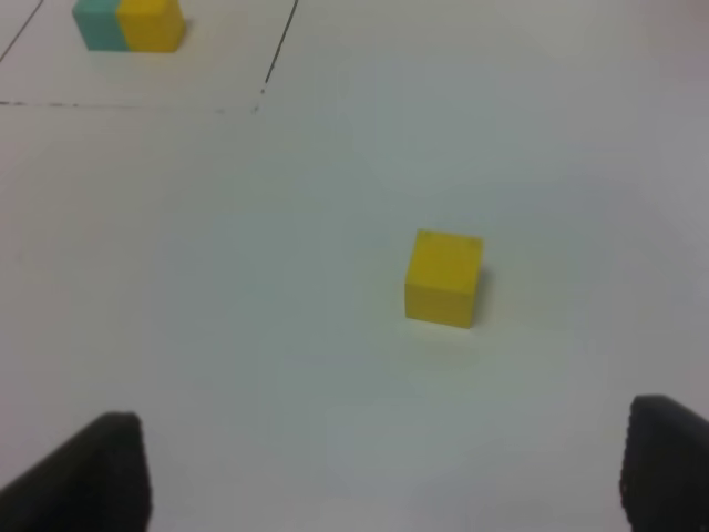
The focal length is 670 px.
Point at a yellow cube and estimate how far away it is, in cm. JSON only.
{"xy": [443, 277], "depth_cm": 38.8}
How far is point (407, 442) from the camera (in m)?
0.365
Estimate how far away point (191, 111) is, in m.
0.547
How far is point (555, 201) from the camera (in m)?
0.469
